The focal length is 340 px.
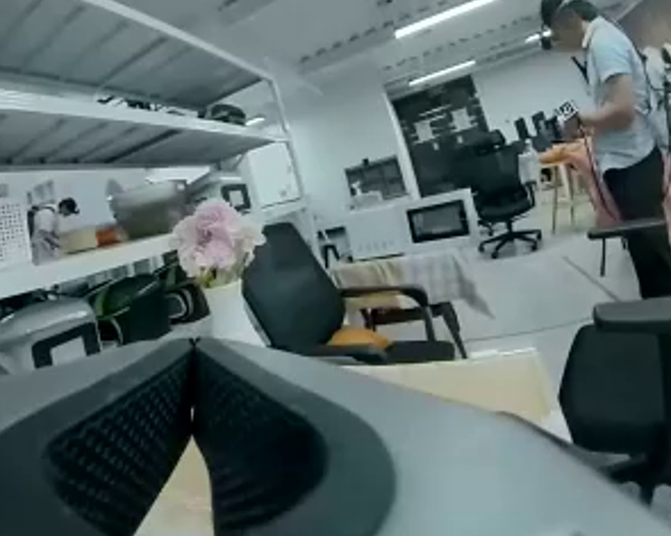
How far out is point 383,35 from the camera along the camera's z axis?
3.933 meters

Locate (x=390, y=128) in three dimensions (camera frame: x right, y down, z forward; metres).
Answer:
(0.831, -1.853, 4.678)

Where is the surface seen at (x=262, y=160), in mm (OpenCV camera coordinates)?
(-993, -1539, 4762)

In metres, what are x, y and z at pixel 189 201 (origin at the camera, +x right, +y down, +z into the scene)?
(-0.685, -0.307, 1.536)

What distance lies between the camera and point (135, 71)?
127.3 centimetres

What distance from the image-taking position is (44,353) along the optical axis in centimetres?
71.2

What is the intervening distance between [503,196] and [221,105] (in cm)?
306.8

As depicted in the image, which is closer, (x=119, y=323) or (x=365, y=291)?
(x=119, y=323)

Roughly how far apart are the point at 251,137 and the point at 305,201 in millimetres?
626

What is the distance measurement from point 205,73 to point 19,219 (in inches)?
51.76

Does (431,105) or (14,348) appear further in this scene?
(431,105)

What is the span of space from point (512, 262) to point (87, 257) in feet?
11.075

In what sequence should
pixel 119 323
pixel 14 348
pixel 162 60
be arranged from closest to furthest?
pixel 14 348, pixel 119 323, pixel 162 60

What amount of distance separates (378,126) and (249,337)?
4727mm

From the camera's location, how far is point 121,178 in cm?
396.1

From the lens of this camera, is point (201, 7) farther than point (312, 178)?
No

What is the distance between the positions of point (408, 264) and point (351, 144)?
3516 millimetres

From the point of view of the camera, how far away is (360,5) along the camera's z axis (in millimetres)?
3207

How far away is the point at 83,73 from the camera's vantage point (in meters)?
1.088

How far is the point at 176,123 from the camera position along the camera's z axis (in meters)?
1.051

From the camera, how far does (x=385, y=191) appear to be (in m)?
5.029

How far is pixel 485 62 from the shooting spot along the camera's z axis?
457.7cm

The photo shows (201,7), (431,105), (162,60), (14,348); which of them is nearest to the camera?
(14,348)
